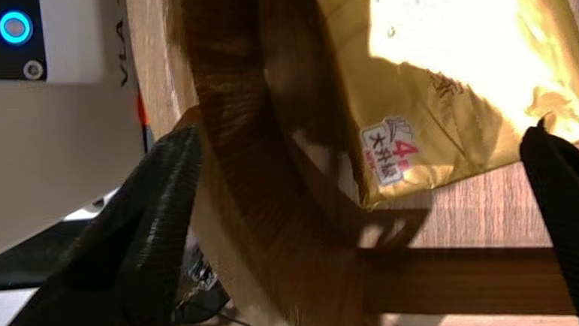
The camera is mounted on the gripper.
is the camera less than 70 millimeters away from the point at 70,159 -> no
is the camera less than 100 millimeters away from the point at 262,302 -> no
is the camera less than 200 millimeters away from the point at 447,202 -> no
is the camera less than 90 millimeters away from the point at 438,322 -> no
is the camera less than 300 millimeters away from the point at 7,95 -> yes
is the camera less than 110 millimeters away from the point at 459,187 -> no
